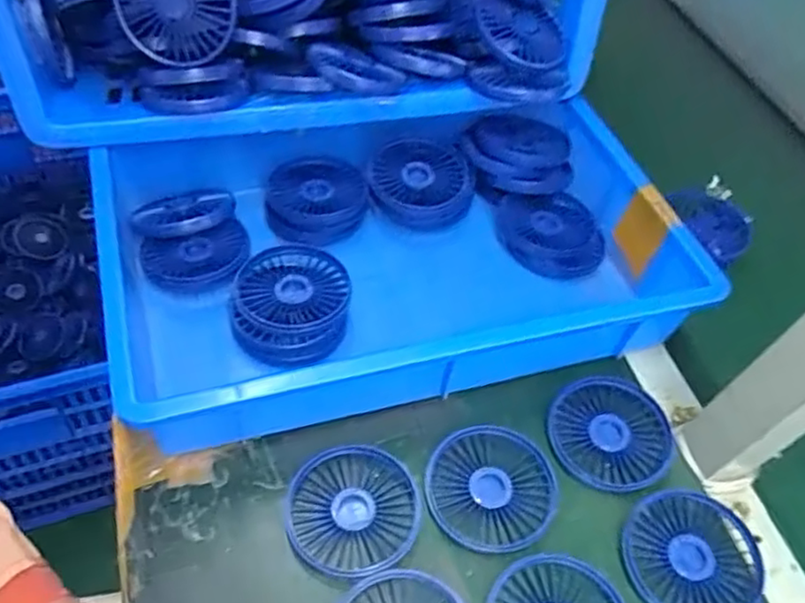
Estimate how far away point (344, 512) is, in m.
0.429
